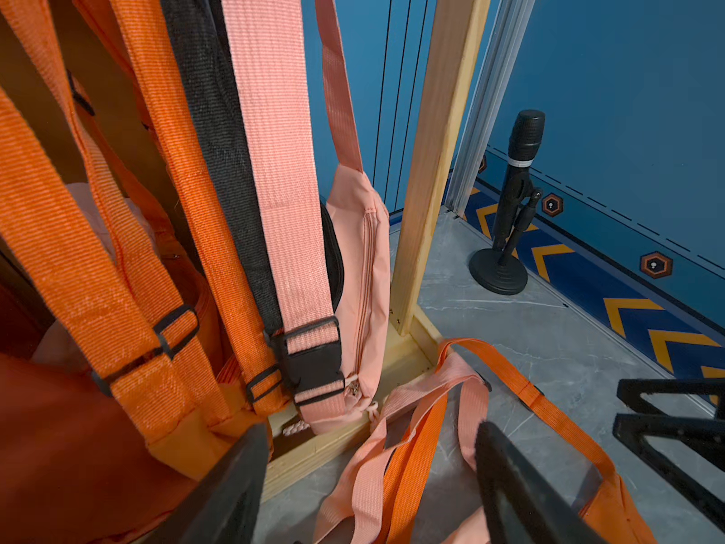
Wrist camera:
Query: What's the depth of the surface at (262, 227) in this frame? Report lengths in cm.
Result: 19.7 cm from the camera.
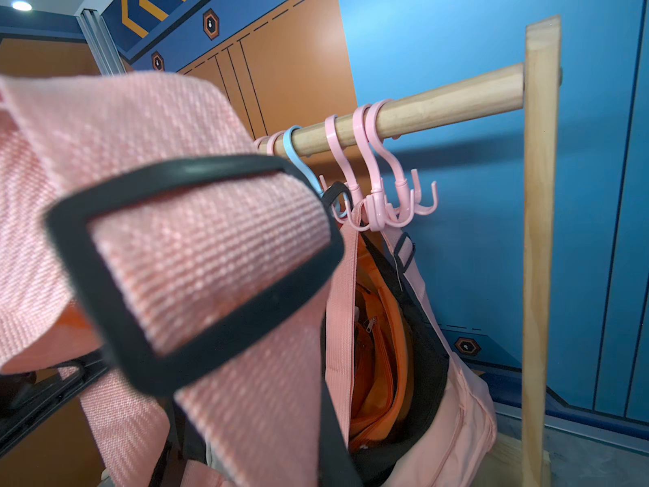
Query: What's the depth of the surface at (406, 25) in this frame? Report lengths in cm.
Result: 39.1 cm from the camera.
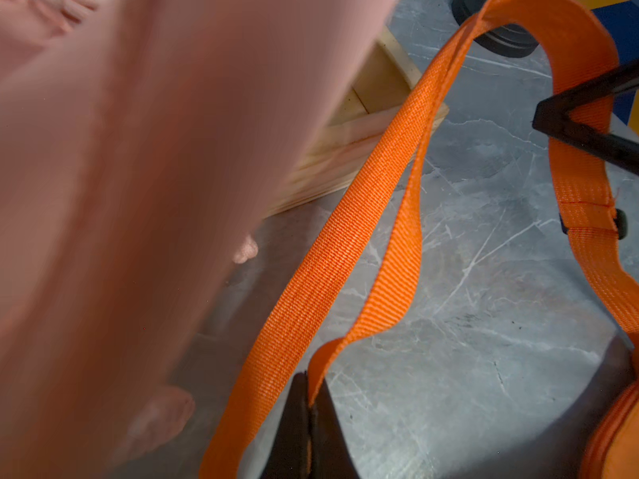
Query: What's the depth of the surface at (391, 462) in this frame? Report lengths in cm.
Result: 14.9 cm from the camera.
